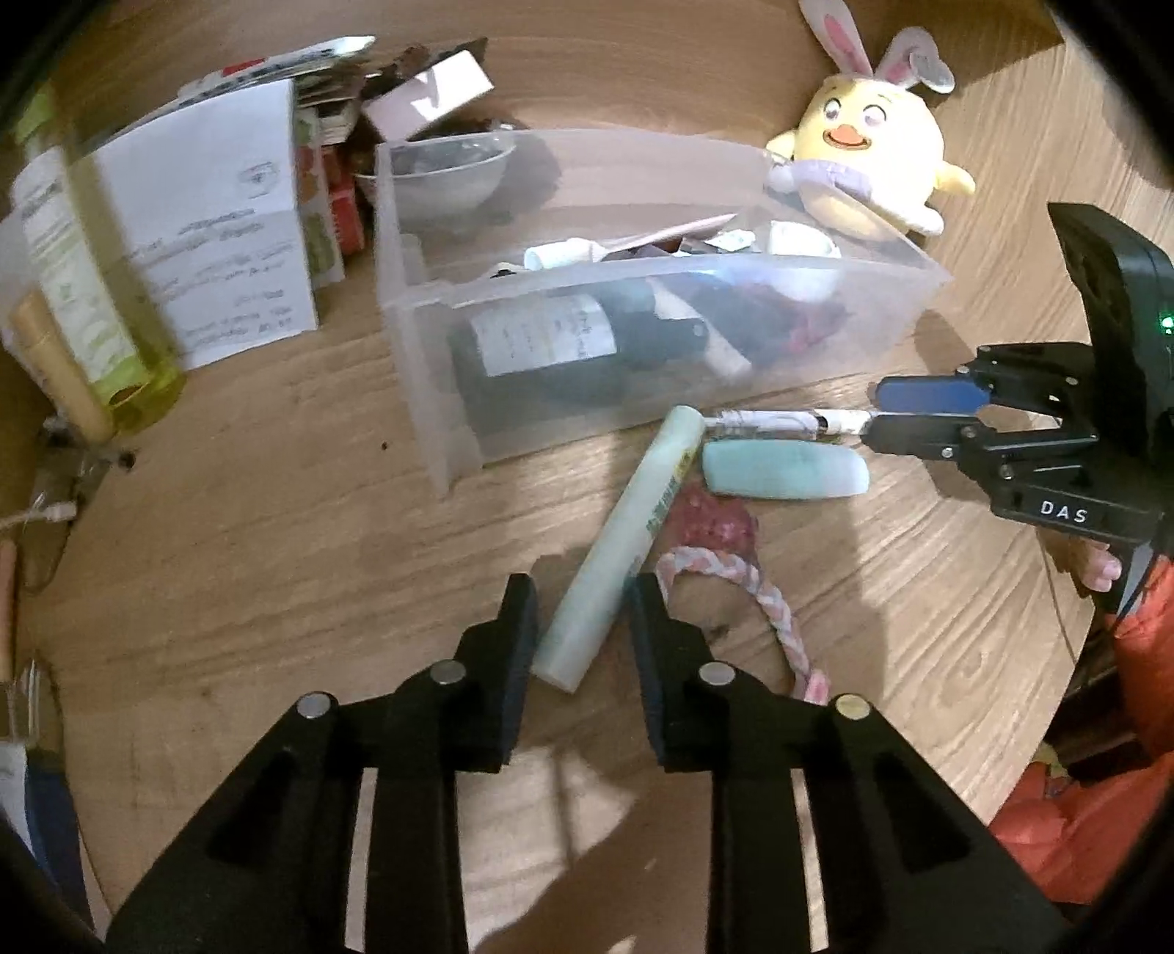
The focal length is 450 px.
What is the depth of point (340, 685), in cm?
10.9
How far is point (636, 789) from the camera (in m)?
0.102
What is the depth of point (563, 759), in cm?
10.6
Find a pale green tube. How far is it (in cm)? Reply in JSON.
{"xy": [580, 624], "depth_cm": 11.7}
